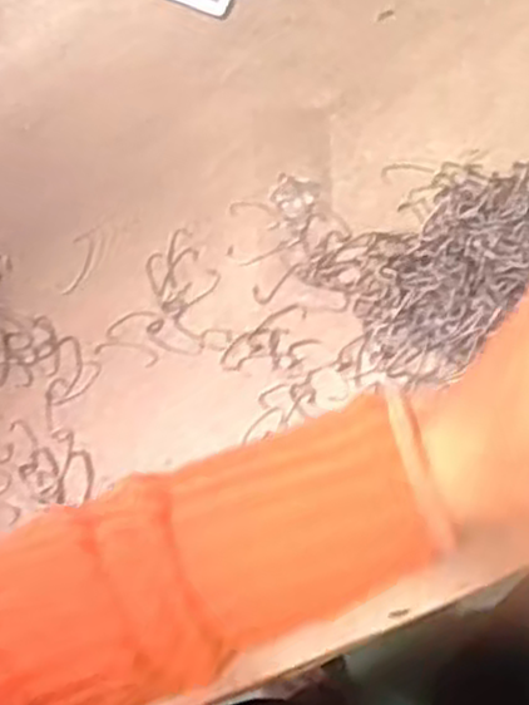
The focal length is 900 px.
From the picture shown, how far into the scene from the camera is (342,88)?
57.6 cm

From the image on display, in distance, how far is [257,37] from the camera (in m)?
0.596

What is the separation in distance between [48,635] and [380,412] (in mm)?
124

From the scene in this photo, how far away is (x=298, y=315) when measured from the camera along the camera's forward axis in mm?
553

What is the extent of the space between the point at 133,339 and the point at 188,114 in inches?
5.98

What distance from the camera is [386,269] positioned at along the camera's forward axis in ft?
1.786

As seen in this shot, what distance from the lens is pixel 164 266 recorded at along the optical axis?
22.49 inches

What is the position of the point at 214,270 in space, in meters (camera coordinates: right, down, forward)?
(-0.029, -0.052, 0.567)

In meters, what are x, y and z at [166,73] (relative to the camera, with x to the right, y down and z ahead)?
(-0.064, -0.186, 0.598)

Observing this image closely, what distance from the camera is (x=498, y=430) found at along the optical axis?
10.22 inches

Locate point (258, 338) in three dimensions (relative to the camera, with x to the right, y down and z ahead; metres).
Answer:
(-0.002, -0.010, 0.555)

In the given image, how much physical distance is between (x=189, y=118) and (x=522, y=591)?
3.017 feet

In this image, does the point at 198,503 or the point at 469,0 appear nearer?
the point at 198,503

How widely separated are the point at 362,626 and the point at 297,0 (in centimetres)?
40.0

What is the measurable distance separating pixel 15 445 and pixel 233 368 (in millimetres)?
135

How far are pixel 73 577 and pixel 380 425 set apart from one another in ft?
0.356

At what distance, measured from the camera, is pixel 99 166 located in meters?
0.593

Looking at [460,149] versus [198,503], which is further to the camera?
[460,149]

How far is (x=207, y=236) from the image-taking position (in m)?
0.572

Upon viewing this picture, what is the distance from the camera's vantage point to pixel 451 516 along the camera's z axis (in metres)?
0.274
